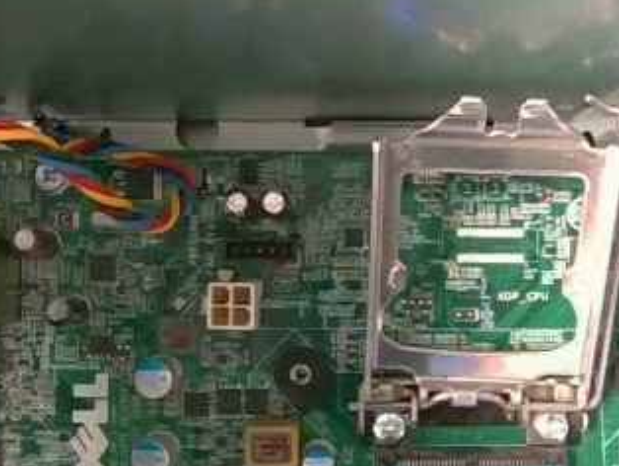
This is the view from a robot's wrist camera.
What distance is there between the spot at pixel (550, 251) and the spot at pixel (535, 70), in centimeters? Roughly 5 centimeters
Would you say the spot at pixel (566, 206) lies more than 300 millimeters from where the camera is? No
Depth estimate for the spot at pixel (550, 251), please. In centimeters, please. Roughly 17 centimeters
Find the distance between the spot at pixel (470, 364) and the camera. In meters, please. Roughly 0.16 meters
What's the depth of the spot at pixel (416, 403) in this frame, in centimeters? Roughly 17 centimeters
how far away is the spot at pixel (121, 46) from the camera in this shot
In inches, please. Roughly 5 inches
